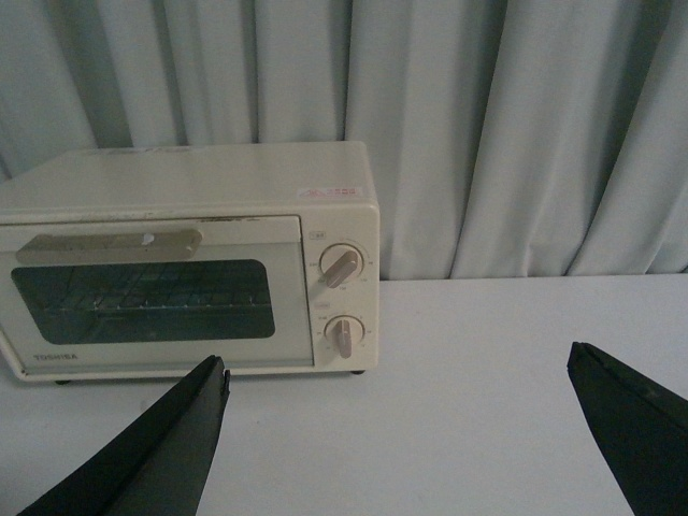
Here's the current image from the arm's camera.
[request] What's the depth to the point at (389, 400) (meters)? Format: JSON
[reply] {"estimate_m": 0.431}
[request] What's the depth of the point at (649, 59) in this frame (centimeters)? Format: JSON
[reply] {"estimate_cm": 45.9}
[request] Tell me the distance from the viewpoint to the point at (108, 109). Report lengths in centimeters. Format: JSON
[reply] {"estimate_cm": 48.9}
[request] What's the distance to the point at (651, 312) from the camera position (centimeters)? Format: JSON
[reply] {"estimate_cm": 54.6}
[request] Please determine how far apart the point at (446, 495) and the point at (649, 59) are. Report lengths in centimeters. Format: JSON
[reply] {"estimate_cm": 49.2}
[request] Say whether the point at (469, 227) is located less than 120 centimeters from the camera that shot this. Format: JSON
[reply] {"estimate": true}
